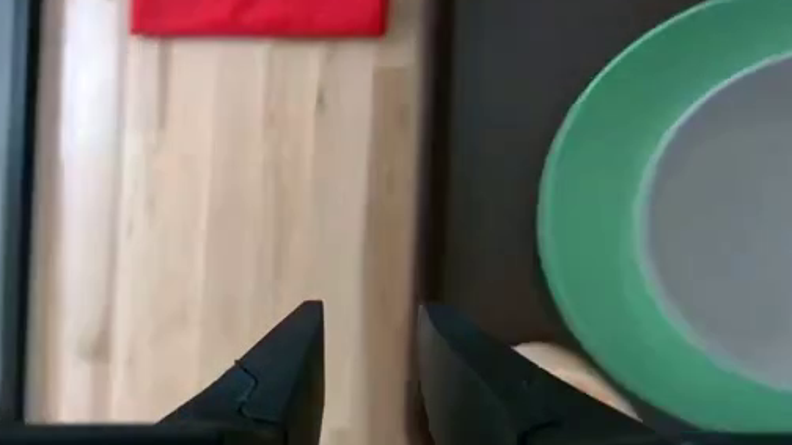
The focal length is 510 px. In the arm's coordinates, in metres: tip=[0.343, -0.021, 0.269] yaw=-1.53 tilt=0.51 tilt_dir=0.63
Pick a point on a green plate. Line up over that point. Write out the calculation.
Green plate: at (762, 22)
Where the gripper would land: (459, 291)
Error right in the picture ≈ 0.176 m
Error up in the picture ≈ 0.156 m
Picture right, in the arm's axes = (cos(yaw), sin(yaw)) = (cos(-1.53), sin(-1.53)) = (0.041, -0.999)
Picture up, in the arm's axes = (-sin(yaw), cos(yaw)) = (0.999, 0.041)
Move = error right * picture right + error up * picture up = 0.176 * (0.041, -0.999) + 0.156 * (0.999, 0.041) = (0.163, -0.169) m
New position = tip + move = (0.343, -0.021) + (0.163, -0.169) = (0.506, -0.190) m
Distance to move = sqrt(0.163^2 + (-0.169)^2) = 0.235 m
Lined up before moving (within 0.02 m)? 0.235 >= 0.02, so no
